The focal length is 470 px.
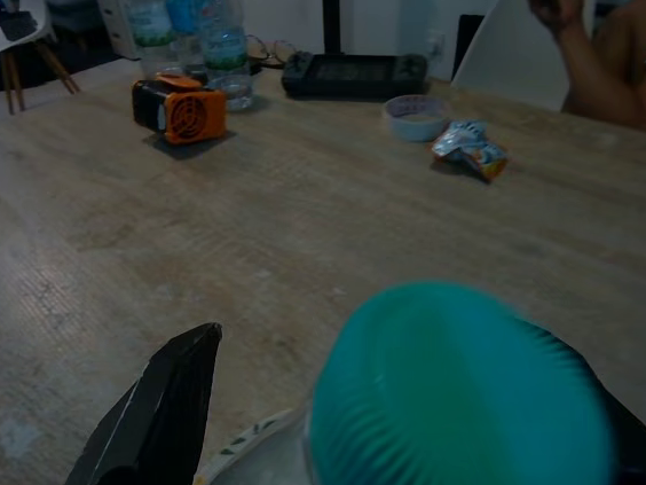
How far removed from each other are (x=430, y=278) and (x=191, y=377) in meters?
0.252

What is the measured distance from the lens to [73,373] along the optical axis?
0.276 metres

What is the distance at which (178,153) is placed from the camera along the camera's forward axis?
0.486 m

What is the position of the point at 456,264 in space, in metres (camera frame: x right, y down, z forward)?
(0.094, 0.016, 0.330)

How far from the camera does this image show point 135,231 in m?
0.385

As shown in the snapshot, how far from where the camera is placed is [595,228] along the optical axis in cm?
35.1

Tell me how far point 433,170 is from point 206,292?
0.770 feet

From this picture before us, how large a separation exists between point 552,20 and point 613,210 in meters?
0.476

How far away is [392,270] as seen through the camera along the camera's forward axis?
1.078 ft

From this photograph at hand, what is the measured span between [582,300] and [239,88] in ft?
1.386

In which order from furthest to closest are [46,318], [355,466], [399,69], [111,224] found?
[399,69] → [111,224] → [46,318] → [355,466]

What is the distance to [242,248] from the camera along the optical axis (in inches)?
14.06

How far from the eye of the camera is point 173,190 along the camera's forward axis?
430mm

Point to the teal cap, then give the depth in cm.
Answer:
[465, 403], 6.7 cm

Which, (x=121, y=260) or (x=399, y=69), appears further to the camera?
(x=399, y=69)

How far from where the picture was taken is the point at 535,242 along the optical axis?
343 millimetres

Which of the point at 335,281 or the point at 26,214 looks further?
the point at 26,214

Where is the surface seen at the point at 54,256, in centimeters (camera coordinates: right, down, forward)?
(-21.7, 1.1, 36.7)
